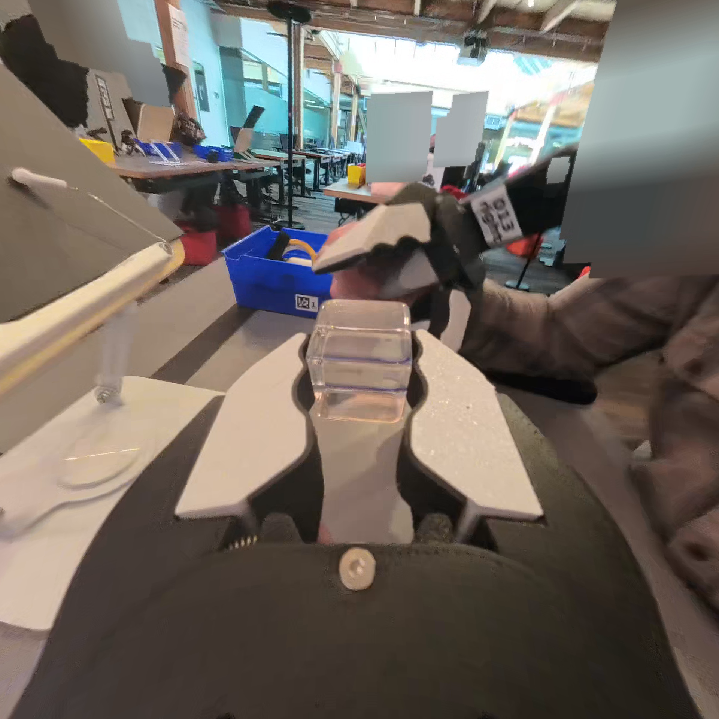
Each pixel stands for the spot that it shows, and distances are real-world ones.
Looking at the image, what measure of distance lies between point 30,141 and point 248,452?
0.34 meters

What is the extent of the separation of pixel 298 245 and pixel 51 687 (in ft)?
1.91

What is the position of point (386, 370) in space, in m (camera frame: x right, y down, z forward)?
(0.009, 0.004, 0.105)

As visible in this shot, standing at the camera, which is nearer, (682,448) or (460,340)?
(460,340)

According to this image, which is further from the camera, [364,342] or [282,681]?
[364,342]

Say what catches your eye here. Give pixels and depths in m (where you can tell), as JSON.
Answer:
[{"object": "blue bin", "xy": [272, 280], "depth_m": 0.515}, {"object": "desk", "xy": [202, 322], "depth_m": 0.504}, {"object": "clear plastic box", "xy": [360, 366]}]

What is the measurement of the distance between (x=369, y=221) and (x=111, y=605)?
0.17m

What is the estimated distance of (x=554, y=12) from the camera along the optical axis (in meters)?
4.49

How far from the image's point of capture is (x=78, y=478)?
0.849 ft

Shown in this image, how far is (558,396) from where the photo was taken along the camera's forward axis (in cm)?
44.7

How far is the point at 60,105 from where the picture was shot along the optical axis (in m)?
1.83

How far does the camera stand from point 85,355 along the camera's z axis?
405 mm

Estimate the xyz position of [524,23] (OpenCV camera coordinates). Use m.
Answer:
(2.653, -5.418, 4.863)

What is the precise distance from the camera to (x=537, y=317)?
39.9cm

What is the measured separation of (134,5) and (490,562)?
26.639 feet

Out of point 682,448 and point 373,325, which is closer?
point 373,325

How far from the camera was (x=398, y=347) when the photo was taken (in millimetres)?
108

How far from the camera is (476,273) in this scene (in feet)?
0.75
